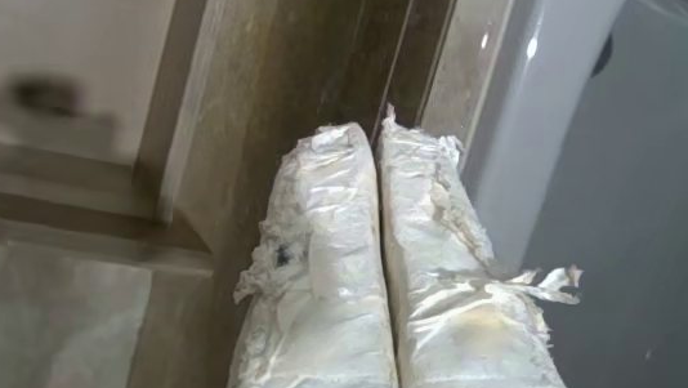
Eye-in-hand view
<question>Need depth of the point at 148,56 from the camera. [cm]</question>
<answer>~81.0 cm</answer>
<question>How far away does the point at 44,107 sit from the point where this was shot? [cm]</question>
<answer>~78.1 cm</answer>
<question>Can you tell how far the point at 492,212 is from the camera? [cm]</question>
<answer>~58.4 cm</answer>
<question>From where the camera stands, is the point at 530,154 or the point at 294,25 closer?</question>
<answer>The point at 530,154</answer>
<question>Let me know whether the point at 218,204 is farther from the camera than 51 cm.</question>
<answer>Yep</answer>
